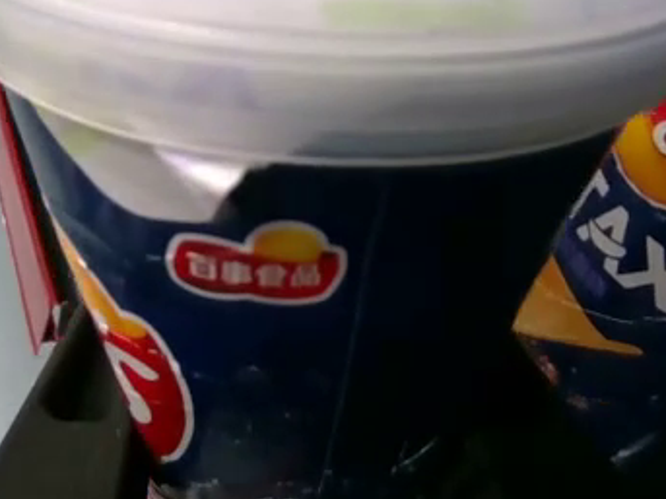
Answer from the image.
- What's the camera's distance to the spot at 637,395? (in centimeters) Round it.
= 18
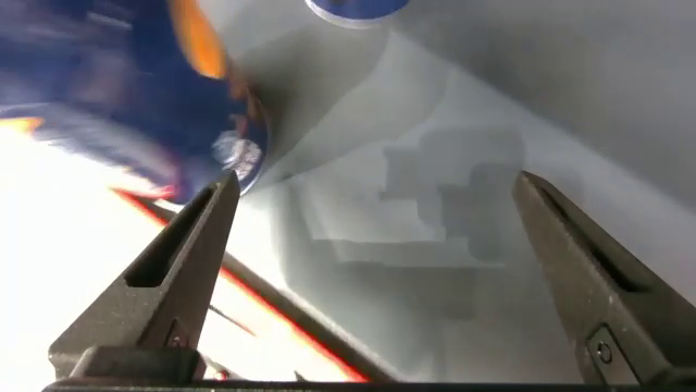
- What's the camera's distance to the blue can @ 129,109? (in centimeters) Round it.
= 9
